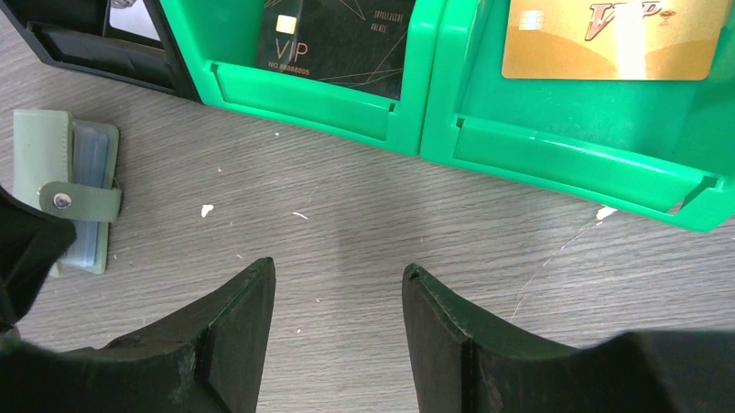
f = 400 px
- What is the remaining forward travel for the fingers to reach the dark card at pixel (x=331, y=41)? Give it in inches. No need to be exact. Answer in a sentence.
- The axial distance from the jaws to the dark card at pixel (x=331, y=41) is 5 inches.
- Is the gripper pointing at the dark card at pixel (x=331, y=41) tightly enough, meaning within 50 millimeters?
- Yes.
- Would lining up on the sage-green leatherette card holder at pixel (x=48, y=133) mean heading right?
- No.
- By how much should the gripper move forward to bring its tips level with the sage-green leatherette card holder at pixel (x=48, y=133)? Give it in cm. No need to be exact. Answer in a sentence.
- The axial distance from the jaws to the sage-green leatherette card holder at pixel (x=48, y=133) is 12 centimeters.
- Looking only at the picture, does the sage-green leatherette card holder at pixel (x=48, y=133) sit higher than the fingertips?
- Yes.
